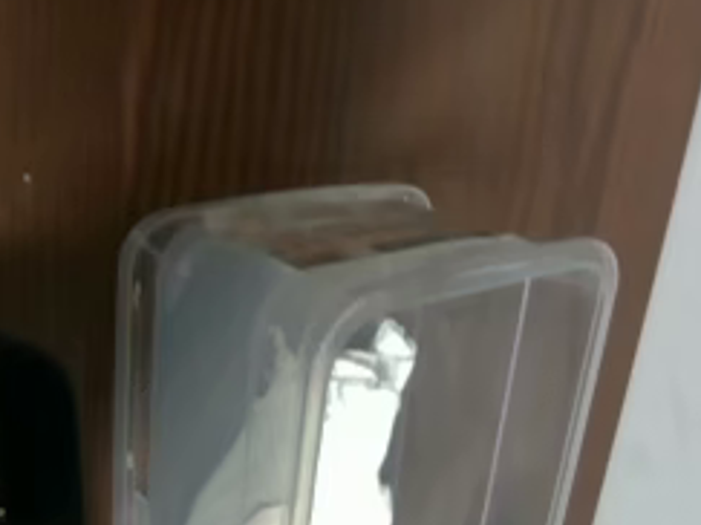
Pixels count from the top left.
1. Give the depth of the spot at pixel 517,220 relative to the camera. Answer in a sentence.
The spot at pixel 517,220 sits about 44.9 cm away.
2. Give the depth of the spot at pixel 180,413 relative to the camera. Answer in a sentence.
The spot at pixel 180,413 sits about 33.4 cm away.
3. Give the depth of the spot at pixel 437,517 relative to the camera. Answer in a sentence.
The spot at pixel 437,517 sits about 40.5 cm away.
4. Give the depth of the spot at pixel 310,269 relative to the camera. Answer in a sentence.
The spot at pixel 310,269 sits about 25.8 cm away.
5. Give the depth of the spot at pixel 558,263 relative to the camera. Answer in a sentence.
The spot at pixel 558,263 sits about 29.1 cm away.
